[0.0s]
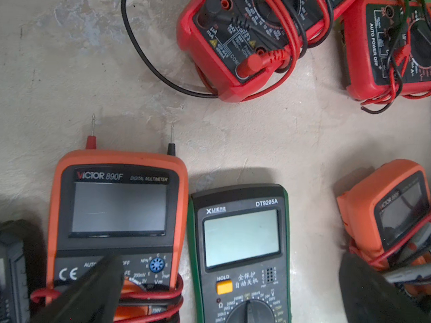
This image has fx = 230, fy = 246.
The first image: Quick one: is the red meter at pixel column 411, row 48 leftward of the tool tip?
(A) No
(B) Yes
(A) No
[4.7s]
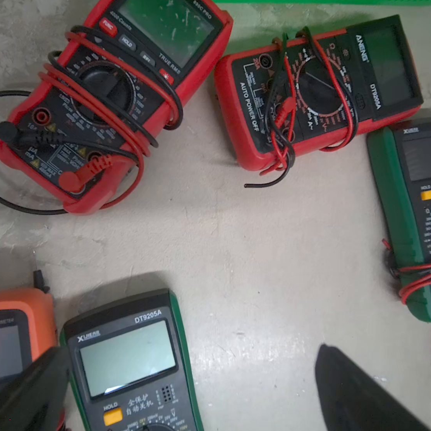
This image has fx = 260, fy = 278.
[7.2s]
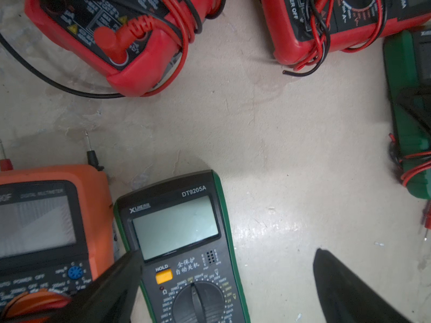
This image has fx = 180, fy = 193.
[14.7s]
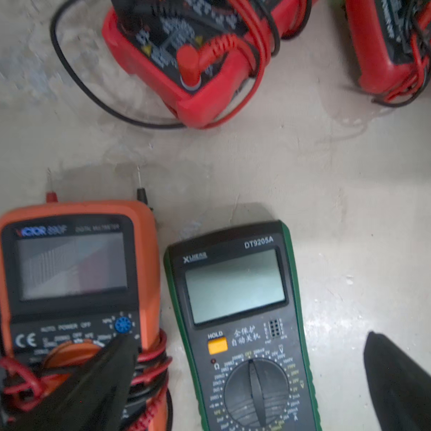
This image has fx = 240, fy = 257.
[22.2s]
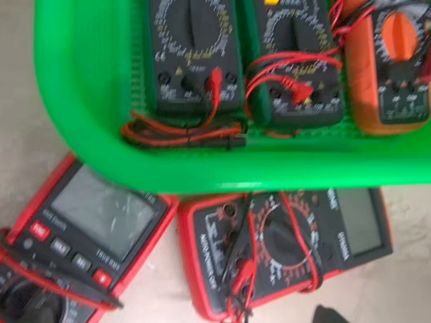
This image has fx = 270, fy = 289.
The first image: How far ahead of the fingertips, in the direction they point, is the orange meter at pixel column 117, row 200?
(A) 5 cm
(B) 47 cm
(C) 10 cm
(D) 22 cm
(A) 5 cm
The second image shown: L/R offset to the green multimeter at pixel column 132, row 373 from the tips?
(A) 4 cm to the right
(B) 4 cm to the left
(B) 4 cm to the left
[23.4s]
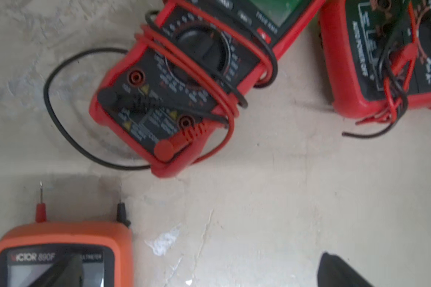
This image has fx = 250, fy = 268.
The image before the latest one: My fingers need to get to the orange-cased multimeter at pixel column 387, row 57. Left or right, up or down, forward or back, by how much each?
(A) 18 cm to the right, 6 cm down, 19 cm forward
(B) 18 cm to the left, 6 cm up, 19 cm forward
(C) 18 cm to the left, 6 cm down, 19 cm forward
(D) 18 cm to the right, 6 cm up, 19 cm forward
(D) 18 cm to the right, 6 cm up, 19 cm forward
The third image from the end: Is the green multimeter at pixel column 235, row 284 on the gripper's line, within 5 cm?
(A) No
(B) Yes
(B) Yes
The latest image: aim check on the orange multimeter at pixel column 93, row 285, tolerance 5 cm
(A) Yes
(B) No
(B) No
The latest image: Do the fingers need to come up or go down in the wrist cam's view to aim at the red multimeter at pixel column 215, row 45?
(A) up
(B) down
(A) up
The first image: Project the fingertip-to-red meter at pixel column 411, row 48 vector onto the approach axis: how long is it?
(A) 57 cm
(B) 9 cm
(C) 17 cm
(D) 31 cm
(C) 17 cm
